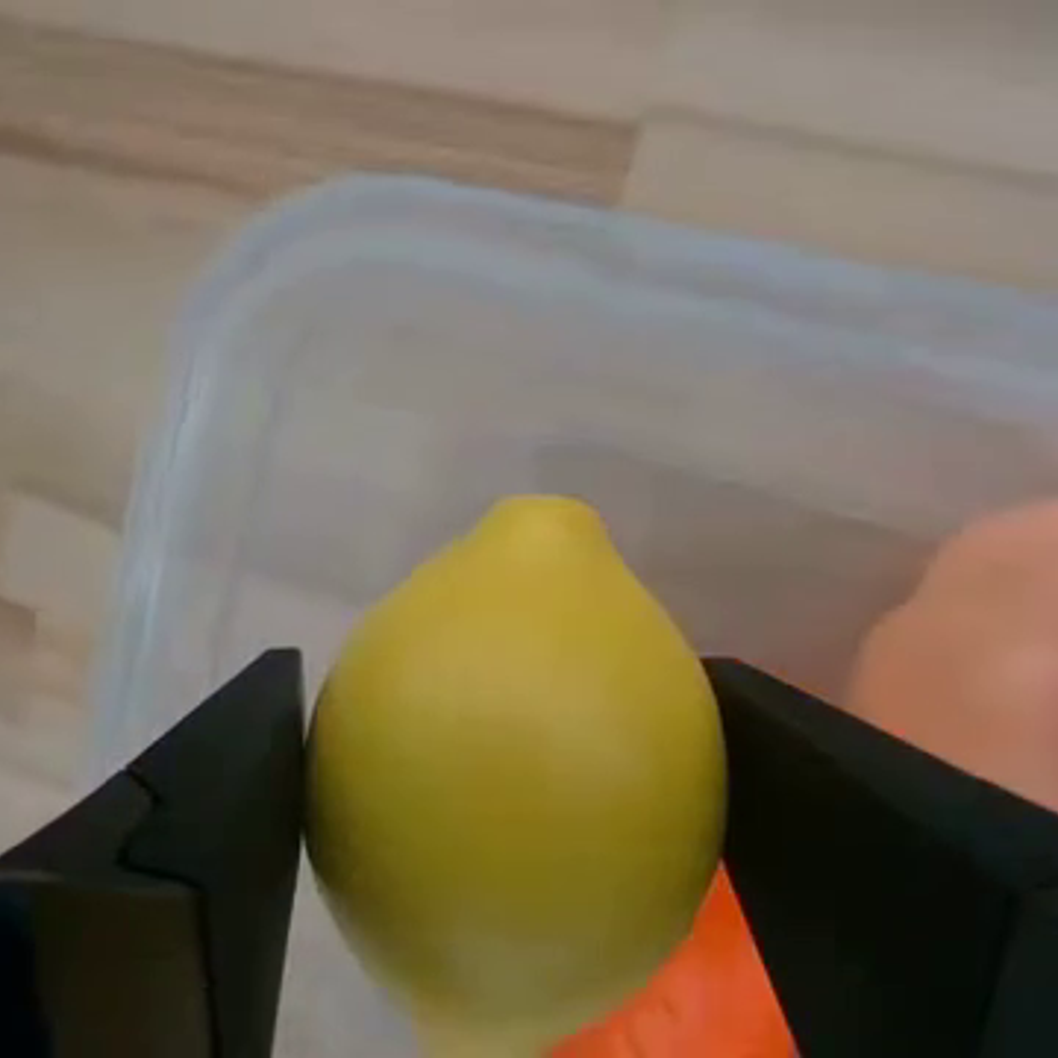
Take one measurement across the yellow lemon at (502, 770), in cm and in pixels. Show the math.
Actual span ≈ 4.4 cm
Edge pixels: (383, 603), (648, 974)
Span in pixels = √((648 - 383)² + (974 - 603)²) = 456 px
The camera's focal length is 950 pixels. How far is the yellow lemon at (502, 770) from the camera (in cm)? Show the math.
Depth = focal length × actual span / span in pixels = 950 × 4.4 / 456 = 9.2 cm
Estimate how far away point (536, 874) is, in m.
0.085
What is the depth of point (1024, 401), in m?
0.151
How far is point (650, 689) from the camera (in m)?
0.090
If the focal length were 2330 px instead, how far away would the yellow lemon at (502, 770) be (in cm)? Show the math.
Depth = focal length × actual span / span in pixels = 2330 × 4.4 / 456 = 22.5 cm
